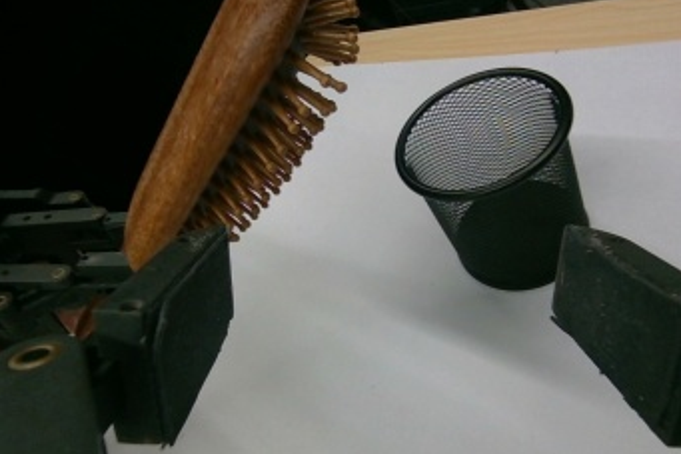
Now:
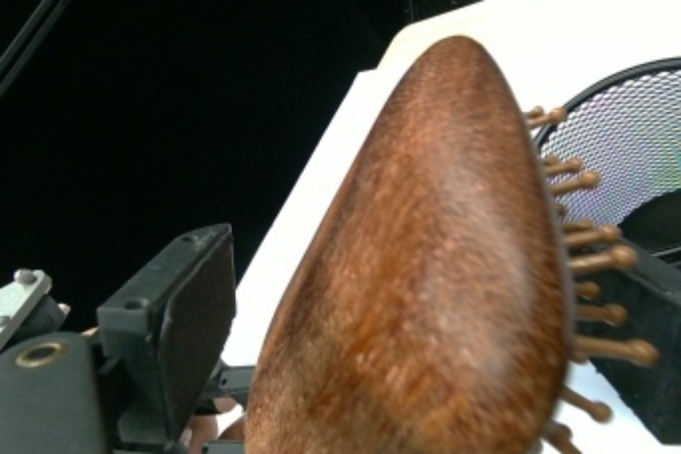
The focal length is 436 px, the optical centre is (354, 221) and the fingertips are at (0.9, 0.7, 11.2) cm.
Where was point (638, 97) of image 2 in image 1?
[482, 91]
